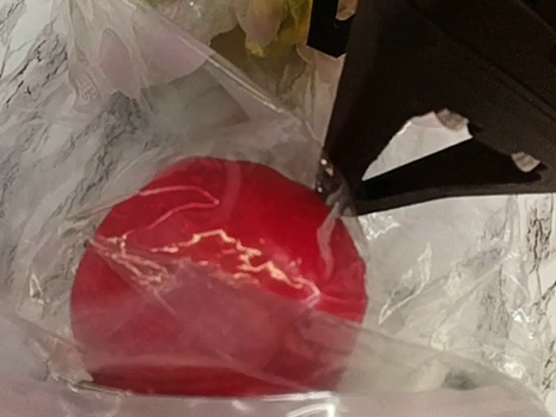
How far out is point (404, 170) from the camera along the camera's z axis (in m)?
0.105

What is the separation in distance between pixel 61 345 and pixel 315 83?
158 mm

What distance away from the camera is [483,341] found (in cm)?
14.1

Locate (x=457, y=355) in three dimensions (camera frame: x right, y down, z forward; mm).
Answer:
(69, 57, 139)

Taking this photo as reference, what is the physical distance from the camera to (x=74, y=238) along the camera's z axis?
0.493 ft

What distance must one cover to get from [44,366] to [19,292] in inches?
1.30

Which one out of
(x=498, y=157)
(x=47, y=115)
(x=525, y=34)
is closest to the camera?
(x=525, y=34)

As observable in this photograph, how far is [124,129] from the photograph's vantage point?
0.567 feet

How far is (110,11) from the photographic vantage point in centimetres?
12.9

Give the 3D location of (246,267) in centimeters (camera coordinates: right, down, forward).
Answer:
(-0.7, 1.4, 9.3)

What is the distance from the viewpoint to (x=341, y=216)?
10.2 cm

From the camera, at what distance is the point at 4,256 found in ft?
0.474

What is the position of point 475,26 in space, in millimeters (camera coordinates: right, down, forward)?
(24, -22, 41)

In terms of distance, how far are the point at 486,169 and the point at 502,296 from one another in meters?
0.088

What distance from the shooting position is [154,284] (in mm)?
92

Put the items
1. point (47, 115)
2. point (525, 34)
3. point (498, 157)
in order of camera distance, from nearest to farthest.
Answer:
point (525, 34) < point (498, 157) < point (47, 115)

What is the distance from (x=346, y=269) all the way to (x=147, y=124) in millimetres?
119

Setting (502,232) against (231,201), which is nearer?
(231,201)

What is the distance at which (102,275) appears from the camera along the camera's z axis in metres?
0.095

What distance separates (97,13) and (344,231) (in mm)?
121

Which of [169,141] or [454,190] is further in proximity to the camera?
[169,141]

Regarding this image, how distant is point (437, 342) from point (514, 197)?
8.0cm

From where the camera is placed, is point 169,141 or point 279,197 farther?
point 169,141
